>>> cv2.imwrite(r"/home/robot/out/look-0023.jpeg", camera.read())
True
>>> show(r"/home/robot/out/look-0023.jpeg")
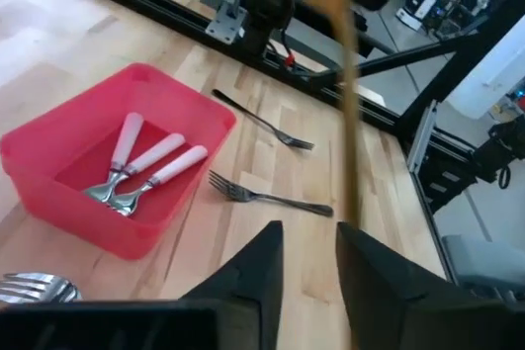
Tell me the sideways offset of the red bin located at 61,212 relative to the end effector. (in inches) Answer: 7.0 in left
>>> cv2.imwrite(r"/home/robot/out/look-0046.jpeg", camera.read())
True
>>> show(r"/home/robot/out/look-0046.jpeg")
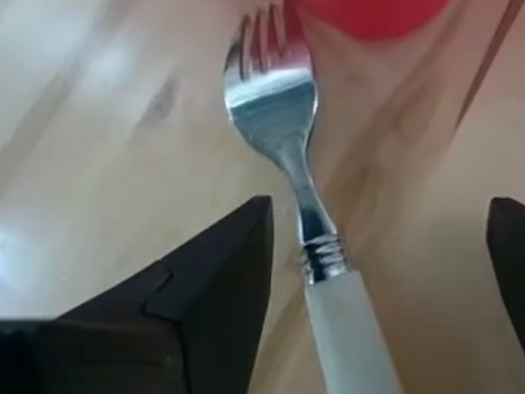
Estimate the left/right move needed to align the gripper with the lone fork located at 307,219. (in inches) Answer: 0.7 in left
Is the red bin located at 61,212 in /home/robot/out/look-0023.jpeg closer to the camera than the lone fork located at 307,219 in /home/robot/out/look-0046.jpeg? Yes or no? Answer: no
